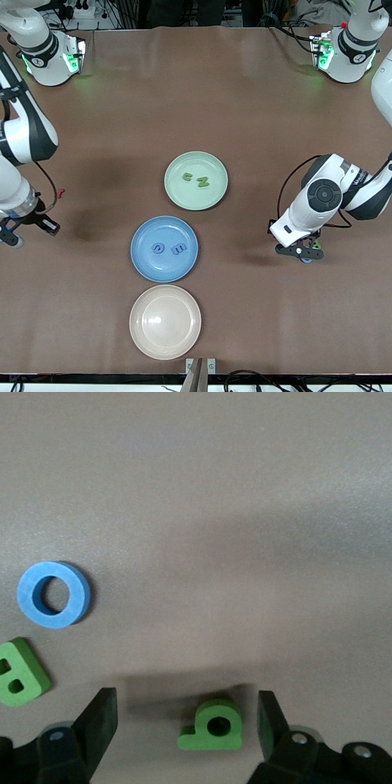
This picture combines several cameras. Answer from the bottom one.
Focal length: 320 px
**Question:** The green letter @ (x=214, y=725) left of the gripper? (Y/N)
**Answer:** N

